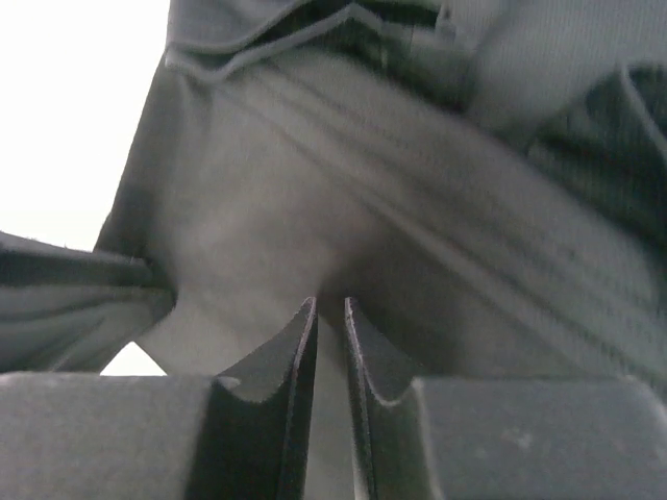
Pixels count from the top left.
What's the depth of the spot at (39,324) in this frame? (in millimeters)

133

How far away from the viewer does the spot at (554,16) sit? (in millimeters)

109

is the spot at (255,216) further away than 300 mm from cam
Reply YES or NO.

NO

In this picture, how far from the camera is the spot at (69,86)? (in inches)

7.8

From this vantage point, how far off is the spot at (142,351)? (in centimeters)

21.7

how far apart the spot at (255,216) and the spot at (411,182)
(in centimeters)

6.7

